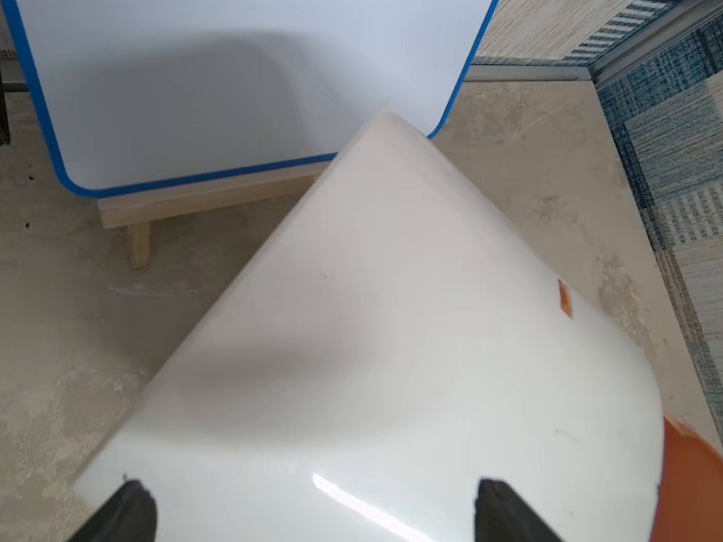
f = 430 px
1. In which lateral direction, left or right, does the whiteboard seen at (222, 22) sit relative to the gripper?
Left
2. what's the forward distance to the whiteboard seen at (222, 22) from the fingertips along the approach axis
Measure in centimetres.
Around 19.0 cm
3. In the robot's wrist image, does the tool tip move up or down to aim at the whiteboard seen at (222, 22)?
Up
